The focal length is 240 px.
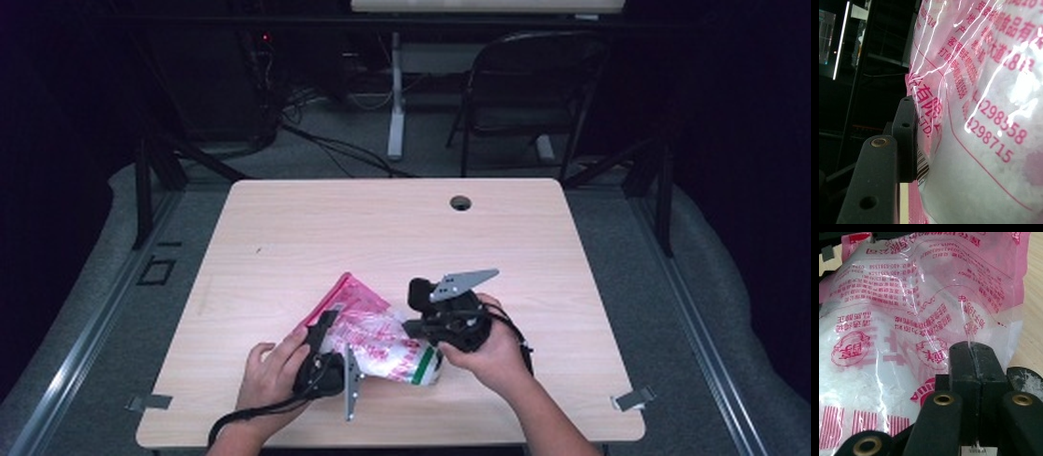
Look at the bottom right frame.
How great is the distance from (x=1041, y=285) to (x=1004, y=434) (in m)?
0.25

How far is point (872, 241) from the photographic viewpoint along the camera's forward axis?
0.17 meters

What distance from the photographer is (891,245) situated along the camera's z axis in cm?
16.9

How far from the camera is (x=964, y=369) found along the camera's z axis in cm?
8.7

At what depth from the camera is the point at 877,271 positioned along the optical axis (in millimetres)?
155

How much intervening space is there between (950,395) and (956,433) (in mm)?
16

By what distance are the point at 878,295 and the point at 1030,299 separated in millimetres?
196

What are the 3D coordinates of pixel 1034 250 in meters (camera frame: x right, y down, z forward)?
(0.140, -0.126, 0.313)

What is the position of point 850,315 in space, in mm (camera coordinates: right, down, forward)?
(-40, -14, 124)

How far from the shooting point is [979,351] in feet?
0.34

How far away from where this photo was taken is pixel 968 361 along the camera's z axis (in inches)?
3.66

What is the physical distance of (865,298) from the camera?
14.0cm

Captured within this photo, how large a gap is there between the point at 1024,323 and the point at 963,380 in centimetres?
19.9

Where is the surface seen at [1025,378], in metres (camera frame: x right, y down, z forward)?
(0.054, 0.020, 0.133)

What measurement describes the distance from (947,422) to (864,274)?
12.2 cm

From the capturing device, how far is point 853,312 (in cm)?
12.4

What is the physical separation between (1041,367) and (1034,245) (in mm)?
187

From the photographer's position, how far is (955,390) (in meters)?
0.08
